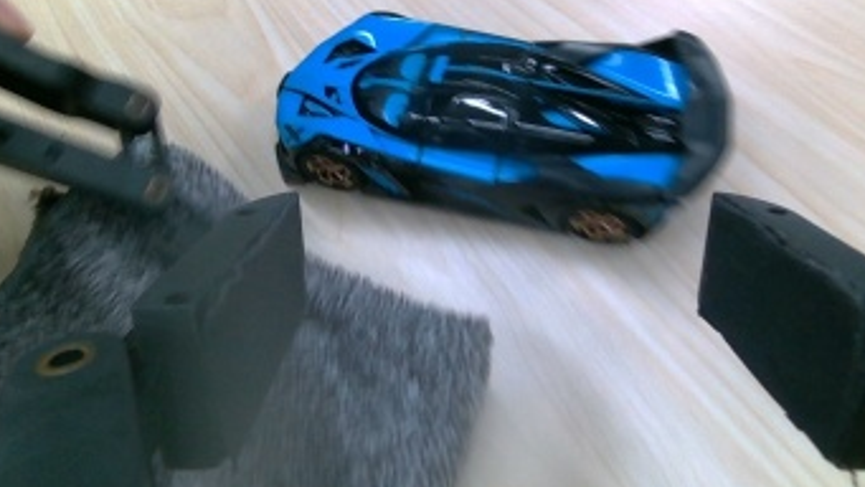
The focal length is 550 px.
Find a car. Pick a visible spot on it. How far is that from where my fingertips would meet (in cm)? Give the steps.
Where the fingertips would meet: at (499, 221), depth ≈ 11.2 cm
Car: at (556, 133), depth ≈ 16.8 cm
Forward = object depth - fingertip depth = 16.8 - 11.2 = 5.6 cm
Right of the fingertips ≈ 2.2 cm
Down from the fingertips ≈ -2.4 cm
Distance = sqrt(forward^2 + right^2 + down^2) = sqrt(5.6^2 + 2.2^2 + (-2.4)^2) = 6.5 cm
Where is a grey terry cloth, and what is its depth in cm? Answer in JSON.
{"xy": [361, 429], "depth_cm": 14.9}
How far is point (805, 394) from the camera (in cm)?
7.5
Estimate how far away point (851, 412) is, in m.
0.067
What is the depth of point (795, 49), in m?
0.219
